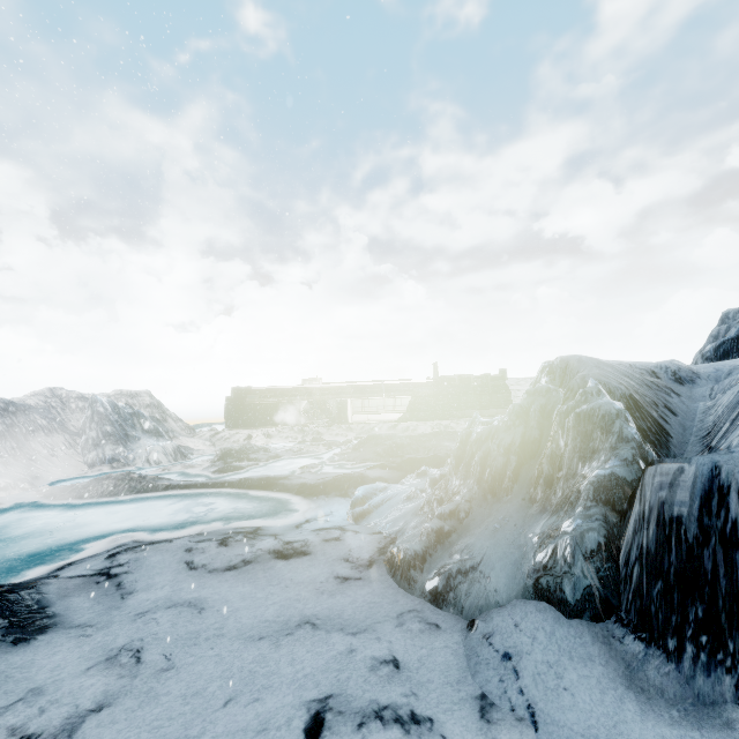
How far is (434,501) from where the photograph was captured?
1027cm

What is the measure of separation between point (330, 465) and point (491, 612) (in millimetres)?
17879

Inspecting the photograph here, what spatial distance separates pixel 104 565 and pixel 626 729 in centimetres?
1150

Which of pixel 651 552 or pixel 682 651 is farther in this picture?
pixel 651 552

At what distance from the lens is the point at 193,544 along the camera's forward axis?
10828 millimetres

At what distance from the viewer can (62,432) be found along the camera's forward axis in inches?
1060

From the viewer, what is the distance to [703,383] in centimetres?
1034

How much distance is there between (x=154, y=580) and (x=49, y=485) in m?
18.3

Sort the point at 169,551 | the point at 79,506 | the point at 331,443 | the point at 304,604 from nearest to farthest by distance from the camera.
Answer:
1. the point at 304,604
2. the point at 169,551
3. the point at 79,506
4. the point at 331,443

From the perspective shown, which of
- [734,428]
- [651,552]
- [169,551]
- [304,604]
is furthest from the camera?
[169,551]

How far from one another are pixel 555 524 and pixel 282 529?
8644mm

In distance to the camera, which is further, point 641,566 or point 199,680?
point 199,680

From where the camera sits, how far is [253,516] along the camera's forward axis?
14594mm

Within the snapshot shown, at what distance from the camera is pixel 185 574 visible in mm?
9164

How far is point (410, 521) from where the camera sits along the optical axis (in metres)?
10.9

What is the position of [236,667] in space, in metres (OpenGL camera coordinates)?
(-2.12, -4.75, -5.88)

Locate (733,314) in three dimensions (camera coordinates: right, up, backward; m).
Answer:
(35.62, 5.36, -36.12)

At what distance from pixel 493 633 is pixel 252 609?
4760 millimetres

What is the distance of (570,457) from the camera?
7418mm

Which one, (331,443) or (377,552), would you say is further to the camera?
(331,443)

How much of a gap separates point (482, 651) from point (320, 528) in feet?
22.2

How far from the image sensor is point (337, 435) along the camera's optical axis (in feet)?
120

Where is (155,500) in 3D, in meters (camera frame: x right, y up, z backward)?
(-10.20, -6.24, -17.59)
